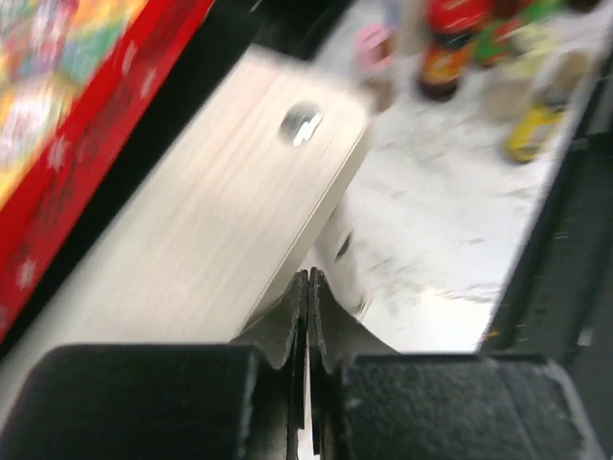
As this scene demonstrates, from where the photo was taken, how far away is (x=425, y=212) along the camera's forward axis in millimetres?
471

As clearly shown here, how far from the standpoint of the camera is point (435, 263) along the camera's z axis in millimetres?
446

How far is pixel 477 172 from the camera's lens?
0.482m

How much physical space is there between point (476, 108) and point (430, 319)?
0.983 feet

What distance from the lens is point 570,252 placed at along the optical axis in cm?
42.6

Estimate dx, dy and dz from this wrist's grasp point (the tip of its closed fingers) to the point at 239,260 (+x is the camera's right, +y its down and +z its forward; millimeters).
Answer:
(-21, -9, -29)

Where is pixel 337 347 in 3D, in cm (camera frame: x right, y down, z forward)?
(0.5, 2.3, 7.5)

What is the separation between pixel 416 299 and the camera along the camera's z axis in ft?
1.424

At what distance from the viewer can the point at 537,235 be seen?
44.1 cm

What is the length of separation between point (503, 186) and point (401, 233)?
14.2cm

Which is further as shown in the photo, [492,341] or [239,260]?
[492,341]

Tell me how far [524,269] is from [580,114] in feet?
0.785

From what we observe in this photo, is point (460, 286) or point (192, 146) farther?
point (460, 286)

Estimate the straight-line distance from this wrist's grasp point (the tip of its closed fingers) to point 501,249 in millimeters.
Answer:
369

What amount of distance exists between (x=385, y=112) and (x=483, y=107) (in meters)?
0.131

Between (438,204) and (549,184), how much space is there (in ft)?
0.456

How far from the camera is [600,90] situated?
502 mm

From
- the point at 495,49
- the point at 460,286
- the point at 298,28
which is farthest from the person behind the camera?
the point at 298,28

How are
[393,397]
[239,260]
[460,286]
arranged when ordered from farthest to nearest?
[460,286]
[239,260]
[393,397]

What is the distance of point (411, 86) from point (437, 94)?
5.1 cm

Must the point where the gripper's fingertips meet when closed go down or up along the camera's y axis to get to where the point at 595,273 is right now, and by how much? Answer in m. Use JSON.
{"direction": "down", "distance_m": 0.028}

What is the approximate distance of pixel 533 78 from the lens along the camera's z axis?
1.446 ft

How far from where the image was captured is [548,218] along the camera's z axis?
44.7 centimetres

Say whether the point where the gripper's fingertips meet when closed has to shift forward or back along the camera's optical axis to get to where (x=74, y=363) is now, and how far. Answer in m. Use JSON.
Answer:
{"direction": "back", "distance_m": 0.116}

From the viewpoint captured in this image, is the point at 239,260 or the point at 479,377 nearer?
the point at 479,377

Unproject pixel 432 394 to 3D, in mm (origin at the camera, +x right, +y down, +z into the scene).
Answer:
(10, 14, 31)

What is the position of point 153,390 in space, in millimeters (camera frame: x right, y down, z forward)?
(-13, 14, 32)
